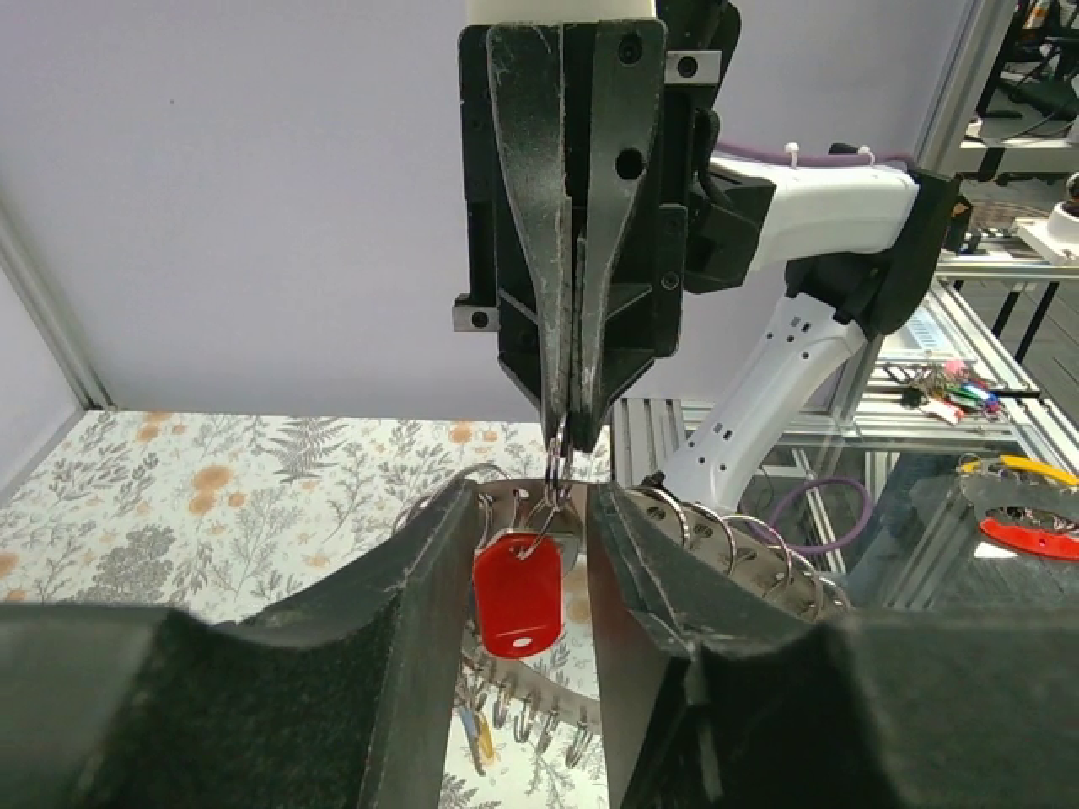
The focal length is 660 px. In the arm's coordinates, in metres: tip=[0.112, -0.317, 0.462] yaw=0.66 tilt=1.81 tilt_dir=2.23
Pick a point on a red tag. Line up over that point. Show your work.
Red tag: pixel (518, 590)
Going straight down, the gripper lands at: (527, 525)
Offset right in the picture ~ -0.002 m
Offset up in the picture ~ -0.011 m
Picture right, in the arm's axes = (cos(yaw), sin(yaw)) = (cos(0.66), sin(0.66)) = (0.790, 0.613)
Picture up, in the arm's axes = (-sin(yaw), cos(yaw)) = (-0.613, 0.790)
Move = offset right * picture right + offset up * picture up = -0.002 * (0.790, 0.613) + (-0.011) * (-0.613, 0.790) = (0.005, -0.010) m
New position = tip + move = (0.112, -0.317) + (0.005, -0.010) = (0.117, -0.327) m
Distance to move = sqrt(0.005**2 + (-0.010)**2) = 0.011 m
Lined up already (within 0.02 m)? 0.011 < 0.02, so yes
